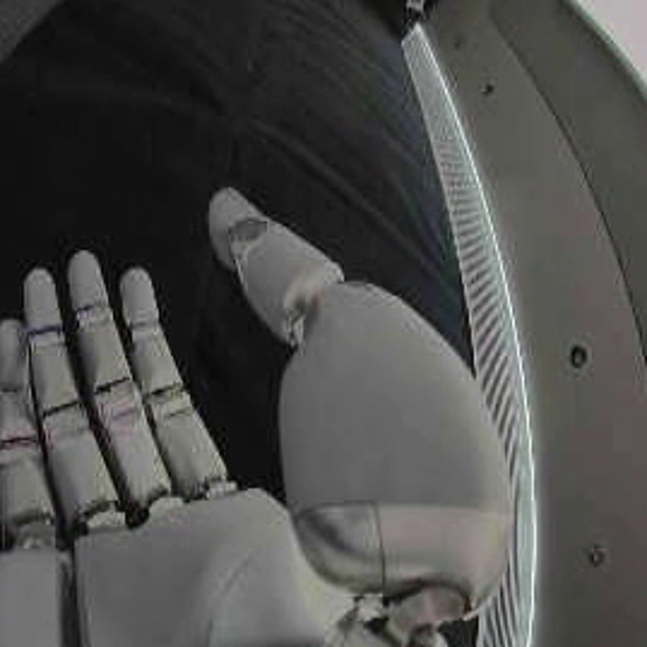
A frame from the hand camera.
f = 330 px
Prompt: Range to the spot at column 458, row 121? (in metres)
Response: approx. 2.037 metres

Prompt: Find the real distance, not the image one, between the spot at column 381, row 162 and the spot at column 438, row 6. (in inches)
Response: approx. 80.5 inches

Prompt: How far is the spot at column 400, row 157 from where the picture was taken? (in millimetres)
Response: approx. 1655 millimetres

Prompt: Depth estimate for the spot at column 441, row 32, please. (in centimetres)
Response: approx. 230.6 centimetres

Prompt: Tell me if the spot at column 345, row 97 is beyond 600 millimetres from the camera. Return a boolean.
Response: true

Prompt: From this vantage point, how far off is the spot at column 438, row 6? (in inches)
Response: approx. 92.2 inches

